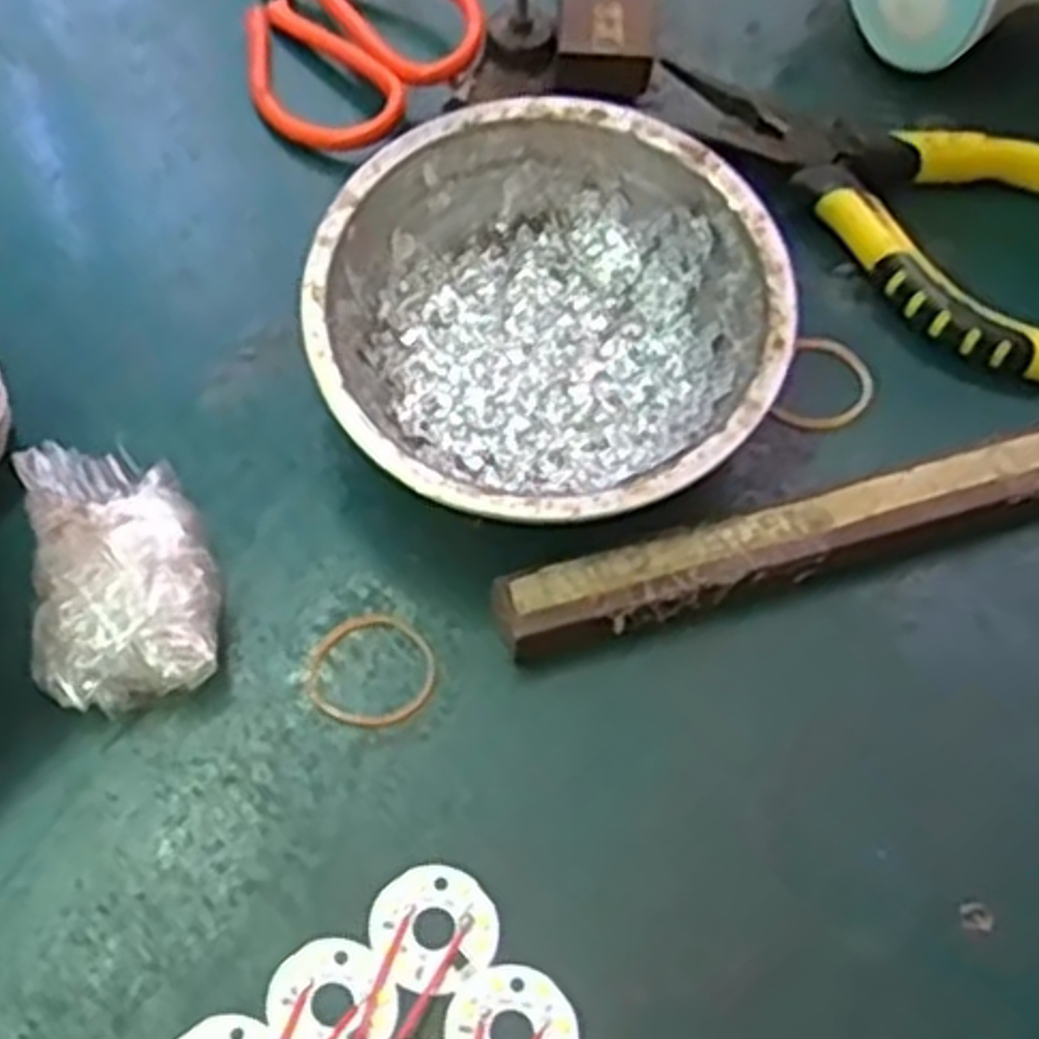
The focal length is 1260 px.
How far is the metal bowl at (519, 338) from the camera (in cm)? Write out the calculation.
Edges: (300, 309), (800, 309)
Actual size ≈ 14.1 cm
Size in pixels = 800 − 300 = 500 px
Depth = focal length × actual size / size in pixels = 1260 × 14.1 / 500 = 35.5 cm
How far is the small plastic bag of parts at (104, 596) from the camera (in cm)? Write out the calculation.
Edges: (113, 453), (113, 717)
Actual size ≈ 7.0 cm
Size in pixels = 717 − 453 = 264 px
Depth = focal length × actual size / size in pixels = 1260 × 7.0 / 264 = 33.4 cm
